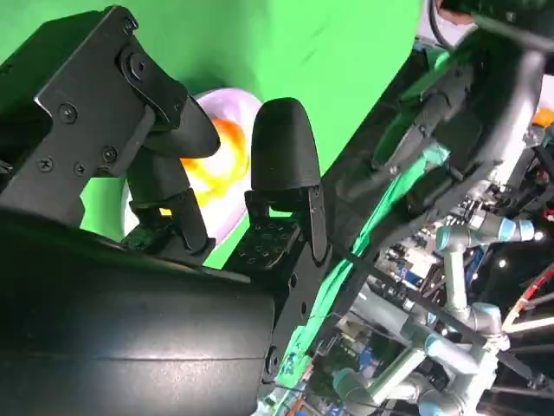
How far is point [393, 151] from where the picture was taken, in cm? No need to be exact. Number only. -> 19
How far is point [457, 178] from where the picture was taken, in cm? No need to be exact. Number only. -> 20
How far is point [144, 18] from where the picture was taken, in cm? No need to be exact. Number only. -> 19
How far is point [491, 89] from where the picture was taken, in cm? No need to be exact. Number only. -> 19
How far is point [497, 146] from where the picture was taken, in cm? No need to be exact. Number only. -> 19
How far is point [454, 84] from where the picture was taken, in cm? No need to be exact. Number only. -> 19
